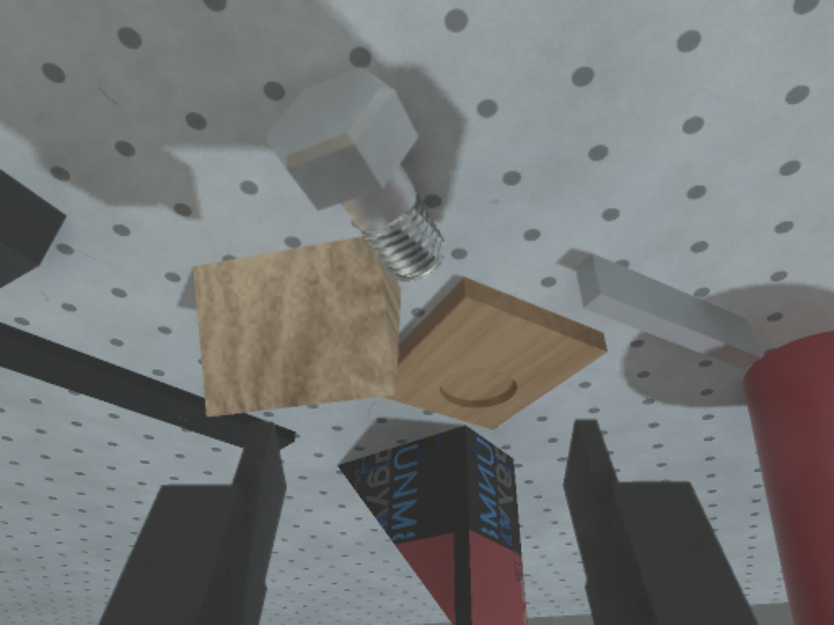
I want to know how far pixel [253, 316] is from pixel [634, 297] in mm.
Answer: 130 mm
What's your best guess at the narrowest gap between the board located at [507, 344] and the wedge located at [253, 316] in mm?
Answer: 16 mm
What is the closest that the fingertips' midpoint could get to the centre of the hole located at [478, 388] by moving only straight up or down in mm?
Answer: 91 mm
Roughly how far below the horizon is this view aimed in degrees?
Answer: 38°
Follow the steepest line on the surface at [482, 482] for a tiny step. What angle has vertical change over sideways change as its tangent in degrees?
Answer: 90°
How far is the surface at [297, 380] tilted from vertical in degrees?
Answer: 34°
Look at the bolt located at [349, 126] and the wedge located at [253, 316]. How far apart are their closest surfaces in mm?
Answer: 9 mm
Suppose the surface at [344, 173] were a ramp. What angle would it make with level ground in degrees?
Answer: 0°
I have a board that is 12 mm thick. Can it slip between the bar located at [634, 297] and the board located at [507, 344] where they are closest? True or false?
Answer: true
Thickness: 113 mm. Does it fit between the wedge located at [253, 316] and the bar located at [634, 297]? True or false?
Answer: false
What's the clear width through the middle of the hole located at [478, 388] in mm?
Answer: 33 mm
